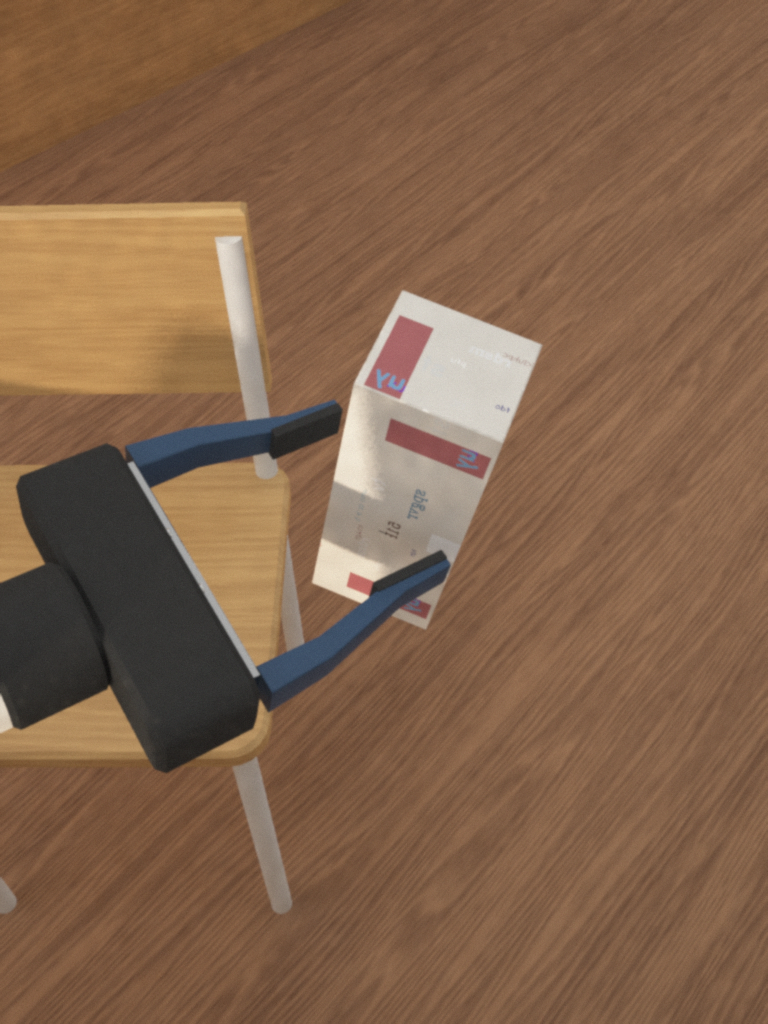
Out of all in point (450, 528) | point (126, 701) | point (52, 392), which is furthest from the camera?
point (52, 392)

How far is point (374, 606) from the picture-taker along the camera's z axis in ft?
1.81

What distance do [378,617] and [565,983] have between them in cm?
110.4

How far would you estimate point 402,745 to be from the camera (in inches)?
66.97

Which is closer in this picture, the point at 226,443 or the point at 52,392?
the point at 226,443

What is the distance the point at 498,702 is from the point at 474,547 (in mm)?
303

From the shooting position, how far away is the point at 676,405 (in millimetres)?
2140

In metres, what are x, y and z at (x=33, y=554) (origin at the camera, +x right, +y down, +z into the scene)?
(-0.421, 0.051, 1.368)

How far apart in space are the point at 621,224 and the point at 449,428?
6.989 feet

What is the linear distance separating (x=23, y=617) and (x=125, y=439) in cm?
167.1

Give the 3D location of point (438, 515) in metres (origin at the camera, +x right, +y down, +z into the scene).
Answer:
(0.027, 0.002, 0.573)

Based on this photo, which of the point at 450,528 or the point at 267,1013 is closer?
the point at 450,528

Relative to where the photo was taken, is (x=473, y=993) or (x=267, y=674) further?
(x=473, y=993)

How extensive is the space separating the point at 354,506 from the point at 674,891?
1160mm

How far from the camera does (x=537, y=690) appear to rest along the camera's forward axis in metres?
1.75

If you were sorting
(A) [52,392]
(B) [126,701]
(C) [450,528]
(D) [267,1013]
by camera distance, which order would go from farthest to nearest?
1. (D) [267,1013]
2. (A) [52,392]
3. (C) [450,528]
4. (B) [126,701]

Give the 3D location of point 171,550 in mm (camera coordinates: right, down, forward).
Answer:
(-100, 18, 536)

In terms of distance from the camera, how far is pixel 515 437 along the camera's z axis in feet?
6.89

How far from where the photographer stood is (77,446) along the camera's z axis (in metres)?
2.12

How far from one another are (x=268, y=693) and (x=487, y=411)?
6.45 inches

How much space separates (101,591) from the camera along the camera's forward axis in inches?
20.43

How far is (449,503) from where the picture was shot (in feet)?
1.84

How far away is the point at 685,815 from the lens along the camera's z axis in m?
1.62
